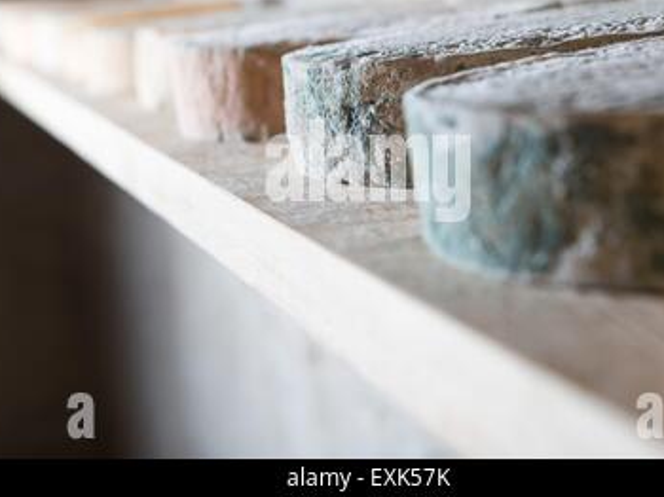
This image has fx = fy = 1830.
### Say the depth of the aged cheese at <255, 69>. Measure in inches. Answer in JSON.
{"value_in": 37.9}

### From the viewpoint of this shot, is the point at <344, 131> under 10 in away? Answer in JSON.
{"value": false}

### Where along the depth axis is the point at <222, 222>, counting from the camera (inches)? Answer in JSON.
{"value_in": 33.1}

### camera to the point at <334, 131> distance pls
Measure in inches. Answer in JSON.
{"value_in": 32.0}

